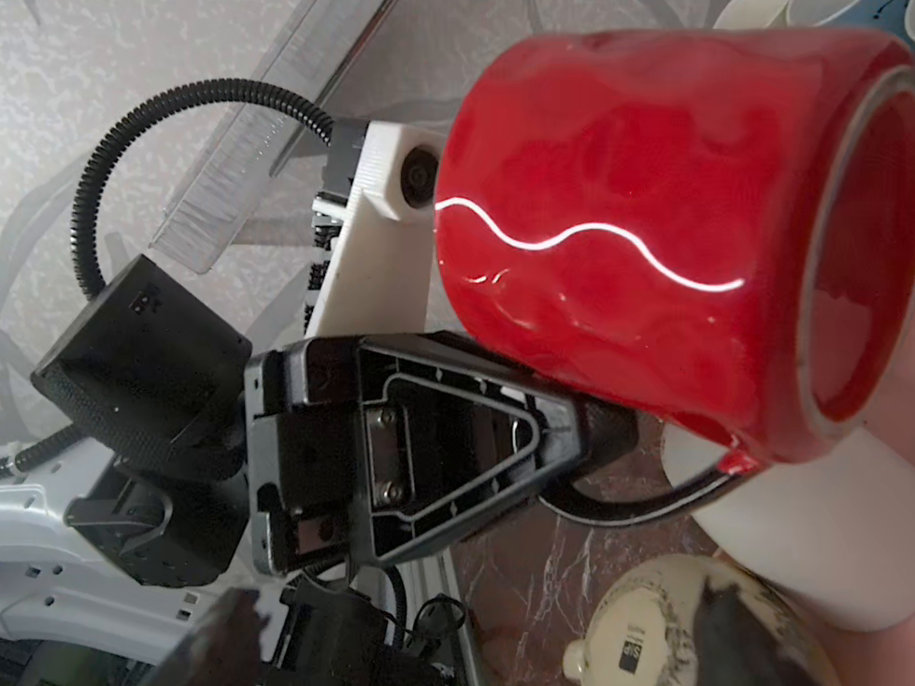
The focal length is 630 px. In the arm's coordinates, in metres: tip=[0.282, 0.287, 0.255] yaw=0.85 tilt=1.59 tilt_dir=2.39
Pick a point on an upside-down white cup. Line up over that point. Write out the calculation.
Upside-down white cup: pixel (839, 535)
Where the gripper would land: below the image
Offset right in the image ≈ -0.001 m
Offset up in the image ≈ 0.123 m
Image right, in the arm's axes = (cos(yaw), sin(yaw)) = (cos(0.85), sin(0.85)) = (0.660, 0.751)
Image up, in the arm's axes = (-sin(yaw), cos(yaw)) = (-0.751, 0.660)
Move = offset right × image right + offset up × image up = -0.001 × (0.660, 0.751) + 0.123 × (-0.751, 0.660) = (-0.093, 0.080) m
Goal = tip + move = (0.282, 0.287) + (-0.093, 0.080) = (0.189, 0.367) m
Length of the move = √((-0.093)² + 0.080²) = 0.123 m
Lined up already (within 0.02 m)? 0.123 ≥ 0.02, so no
